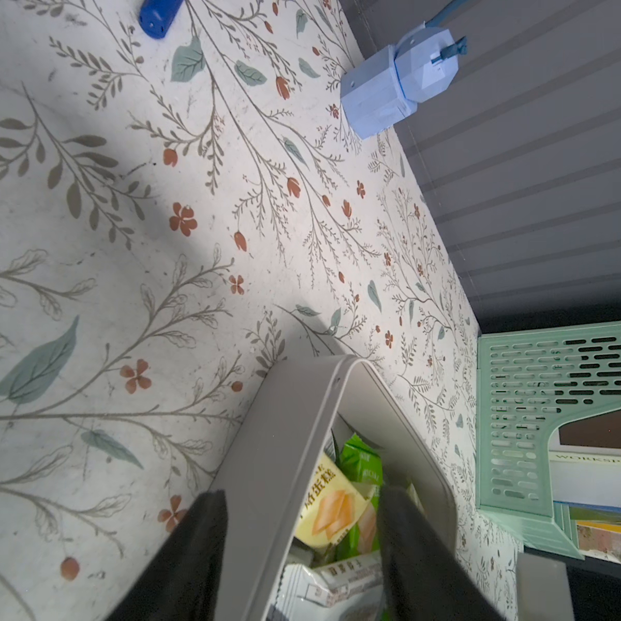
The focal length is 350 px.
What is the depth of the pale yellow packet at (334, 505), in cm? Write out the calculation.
Physical size ≈ 4.0 cm
Edge pixels: (318, 547), (345, 477)
Size in pixels = sqrt((345 - 318)^2 + (547 - 477)^2) = 75 px
Depth = focal length * physical size / size in pixels = 350 * 4.0 / 75 = 18.7 cm
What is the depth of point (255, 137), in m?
0.239
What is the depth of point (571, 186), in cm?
44.3
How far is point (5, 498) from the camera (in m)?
0.118
